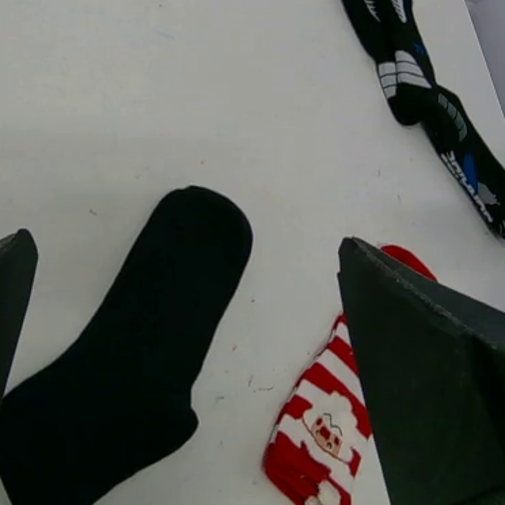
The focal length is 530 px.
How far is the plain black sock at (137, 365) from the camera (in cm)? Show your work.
Physical size ~ 9.6 cm
Opposite edges: (87, 325), (193, 410)
Apparent size = sqrt((193 - 87)**2 + (410 - 325)**2) = 136 px
Distance = focal length * physical size / apparent size = 530 * 9.6 / 136 = 37.4 cm
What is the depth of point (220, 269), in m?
0.41
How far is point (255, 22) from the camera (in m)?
0.54
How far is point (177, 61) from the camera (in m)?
0.47
